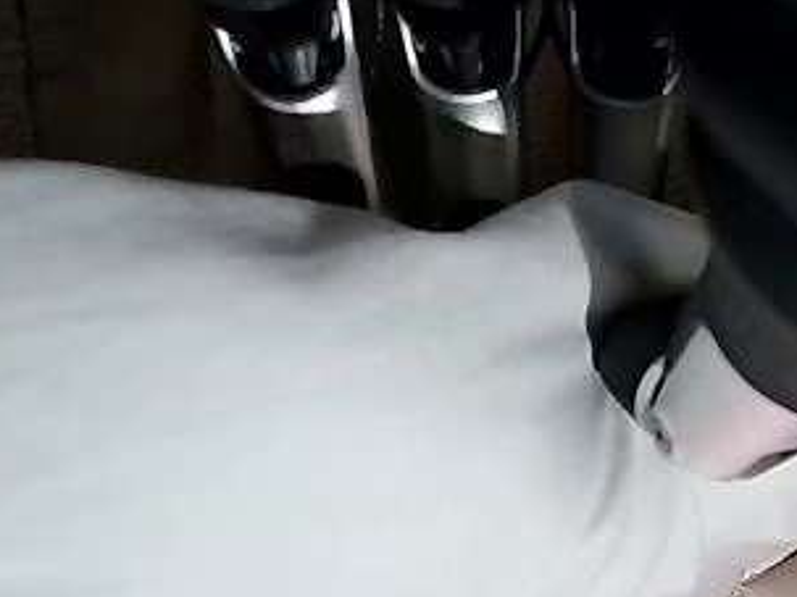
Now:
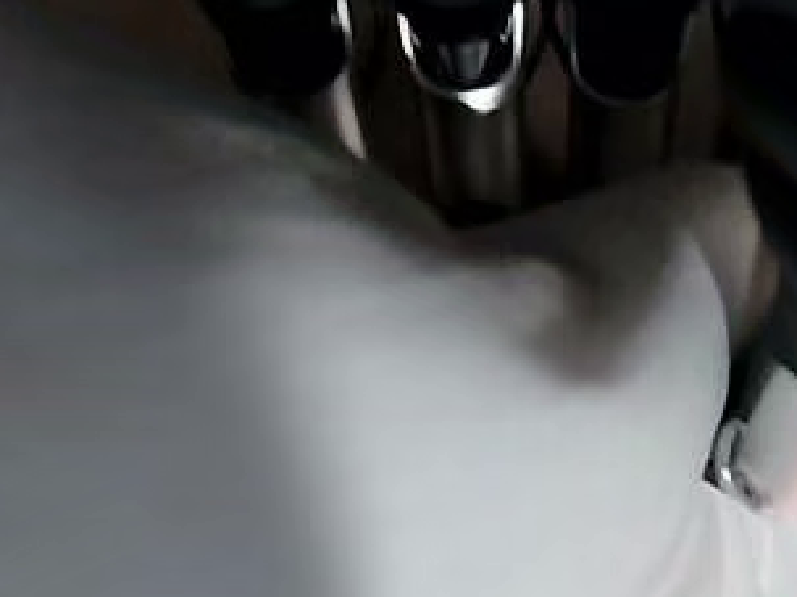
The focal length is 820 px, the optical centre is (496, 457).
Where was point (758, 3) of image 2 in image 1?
on the gripper
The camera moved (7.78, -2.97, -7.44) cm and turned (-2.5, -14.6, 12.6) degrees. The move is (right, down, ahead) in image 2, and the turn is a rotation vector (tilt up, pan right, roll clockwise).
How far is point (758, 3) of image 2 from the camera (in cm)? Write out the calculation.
Match in image 1: it moves with the camera, so can't triangulate
Depth ≈ 6.9 cm
